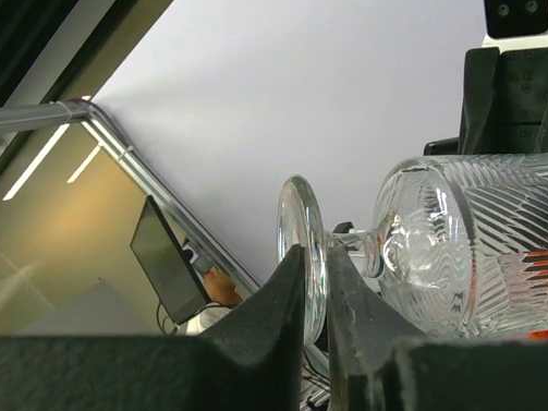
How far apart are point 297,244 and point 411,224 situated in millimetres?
39

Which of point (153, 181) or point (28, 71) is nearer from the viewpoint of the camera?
point (153, 181)

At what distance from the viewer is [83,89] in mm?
2684

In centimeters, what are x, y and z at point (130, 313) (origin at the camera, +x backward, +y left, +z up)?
(-284.5, 82.6, -62.7)

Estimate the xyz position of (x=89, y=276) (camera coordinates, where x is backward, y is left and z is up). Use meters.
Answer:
(-3.104, 1.150, -0.446)

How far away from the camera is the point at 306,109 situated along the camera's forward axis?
0.831m

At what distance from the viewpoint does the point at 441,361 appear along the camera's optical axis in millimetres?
32

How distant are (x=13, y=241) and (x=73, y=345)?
359.3cm

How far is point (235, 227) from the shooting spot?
0.937 m

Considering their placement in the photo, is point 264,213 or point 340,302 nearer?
point 340,302

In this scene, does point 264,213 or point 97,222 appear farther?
point 97,222

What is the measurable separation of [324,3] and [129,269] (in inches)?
100.05

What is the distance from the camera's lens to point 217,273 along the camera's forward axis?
3.115 feet

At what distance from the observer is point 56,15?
8.076 feet

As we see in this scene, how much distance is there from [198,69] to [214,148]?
5.83 inches

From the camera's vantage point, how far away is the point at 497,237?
139mm

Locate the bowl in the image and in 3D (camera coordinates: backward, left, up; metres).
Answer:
[508, 244], at (-0.139, -0.072, -0.012)

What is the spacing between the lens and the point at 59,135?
2.952 meters
